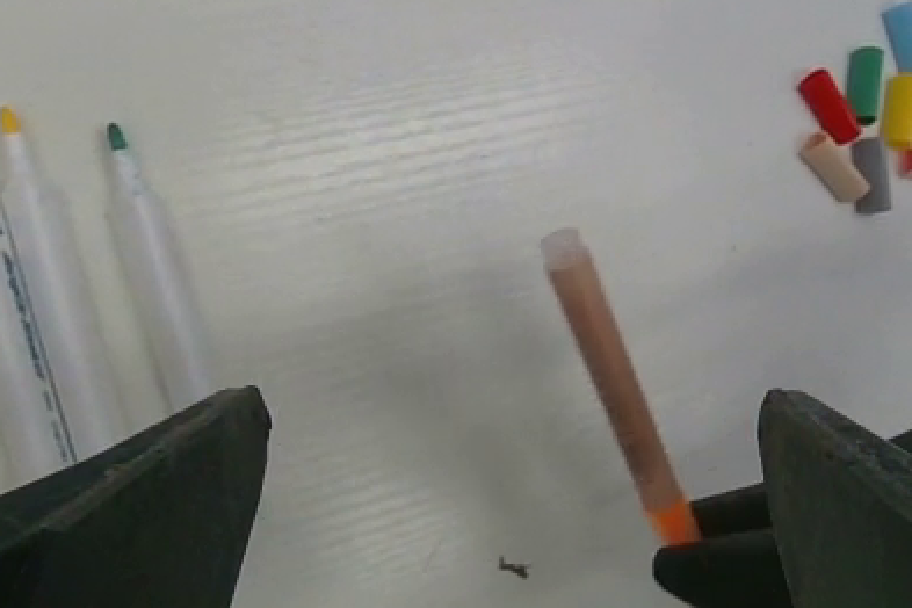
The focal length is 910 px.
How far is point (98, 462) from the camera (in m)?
0.11
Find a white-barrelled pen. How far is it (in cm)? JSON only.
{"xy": [156, 272], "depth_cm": 23.9}
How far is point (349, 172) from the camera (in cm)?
27.0
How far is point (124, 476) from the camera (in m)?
0.10
